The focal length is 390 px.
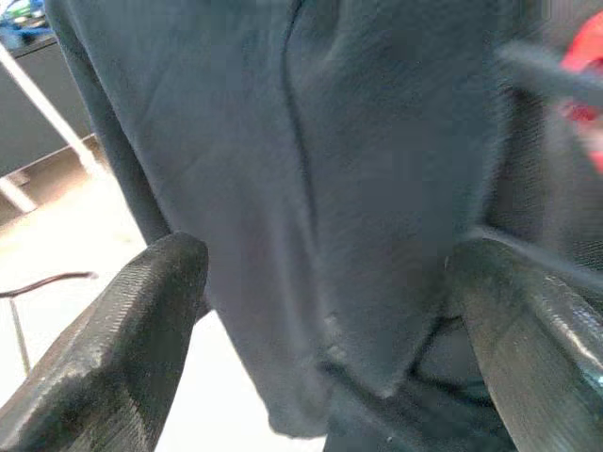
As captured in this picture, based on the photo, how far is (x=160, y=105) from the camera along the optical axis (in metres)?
0.170

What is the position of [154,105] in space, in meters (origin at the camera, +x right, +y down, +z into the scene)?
(-0.069, -0.055, 0.172)

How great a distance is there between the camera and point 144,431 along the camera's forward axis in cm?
6.3

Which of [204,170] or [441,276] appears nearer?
[441,276]

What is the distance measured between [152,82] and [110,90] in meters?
0.030

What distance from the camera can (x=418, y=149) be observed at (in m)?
0.091

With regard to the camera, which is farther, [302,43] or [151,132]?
[151,132]

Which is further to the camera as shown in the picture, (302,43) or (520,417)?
(302,43)

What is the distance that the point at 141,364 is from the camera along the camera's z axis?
0.063 metres

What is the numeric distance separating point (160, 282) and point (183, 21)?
0.364ft

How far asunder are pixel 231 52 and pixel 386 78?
76 mm

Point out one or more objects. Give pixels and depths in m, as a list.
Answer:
- cloth (359, 187): 0.104 m

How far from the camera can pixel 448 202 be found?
3.78 inches

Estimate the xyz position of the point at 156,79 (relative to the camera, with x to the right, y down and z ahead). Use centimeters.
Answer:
(-6.5, -6.4, 16.5)

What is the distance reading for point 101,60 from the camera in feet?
0.610

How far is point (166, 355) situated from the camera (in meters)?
0.071

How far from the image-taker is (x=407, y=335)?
11.9cm

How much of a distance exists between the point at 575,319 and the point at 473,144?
0.042 meters
